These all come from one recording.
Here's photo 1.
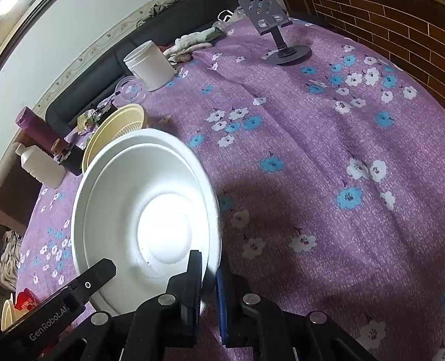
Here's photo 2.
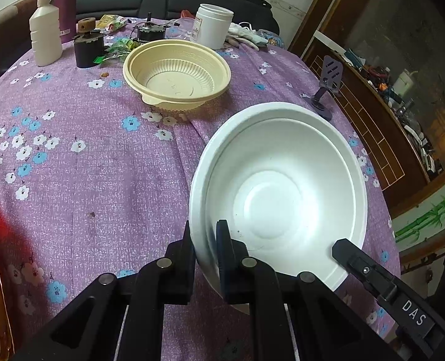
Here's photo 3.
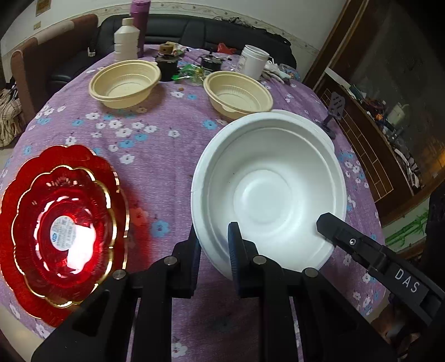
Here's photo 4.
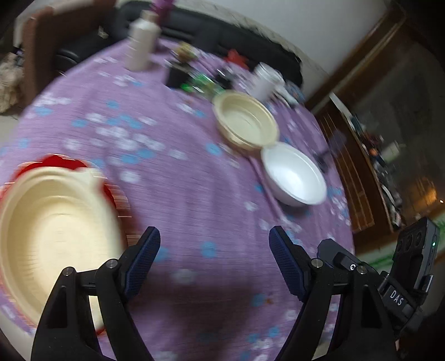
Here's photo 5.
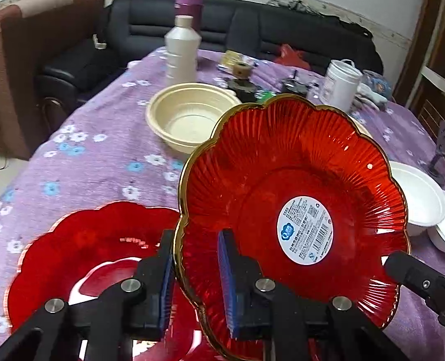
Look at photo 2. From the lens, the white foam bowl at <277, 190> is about 17.0 cm away.
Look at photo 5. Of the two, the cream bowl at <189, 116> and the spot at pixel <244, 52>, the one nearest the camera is the cream bowl at <189, 116>.
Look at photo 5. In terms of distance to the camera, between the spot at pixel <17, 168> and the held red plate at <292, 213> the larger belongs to the spot at pixel <17, 168>.
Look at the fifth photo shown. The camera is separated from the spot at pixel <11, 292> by 14.2 cm.
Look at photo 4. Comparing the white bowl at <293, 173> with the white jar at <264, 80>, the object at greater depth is the white jar.
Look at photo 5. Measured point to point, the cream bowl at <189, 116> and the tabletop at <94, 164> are 18.3 cm apart.
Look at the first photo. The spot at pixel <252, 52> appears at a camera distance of 36.8 cm.
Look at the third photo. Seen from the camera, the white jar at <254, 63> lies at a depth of 41.9 cm.
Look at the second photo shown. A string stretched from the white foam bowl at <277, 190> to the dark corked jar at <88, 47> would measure 36.1 cm.
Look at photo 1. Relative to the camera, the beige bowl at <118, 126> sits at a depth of 36.1 cm.
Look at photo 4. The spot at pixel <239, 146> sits 30.5 cm from the camera.
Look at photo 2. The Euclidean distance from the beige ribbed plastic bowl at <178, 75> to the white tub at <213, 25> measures 19.3 cm.
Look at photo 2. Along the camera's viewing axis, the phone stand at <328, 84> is 33.1 cm out.
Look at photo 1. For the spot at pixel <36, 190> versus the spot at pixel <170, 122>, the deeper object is the spot at pixel <36, 190>.
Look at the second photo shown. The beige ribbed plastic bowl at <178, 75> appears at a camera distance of 26.5 cm.
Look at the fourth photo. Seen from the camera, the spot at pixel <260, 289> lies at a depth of 21.7 cm.
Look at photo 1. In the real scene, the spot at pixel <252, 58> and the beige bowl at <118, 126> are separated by 27.4 cm, point to point.
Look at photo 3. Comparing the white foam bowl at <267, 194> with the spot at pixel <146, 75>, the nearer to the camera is the white foam bowl at <267, 194>.
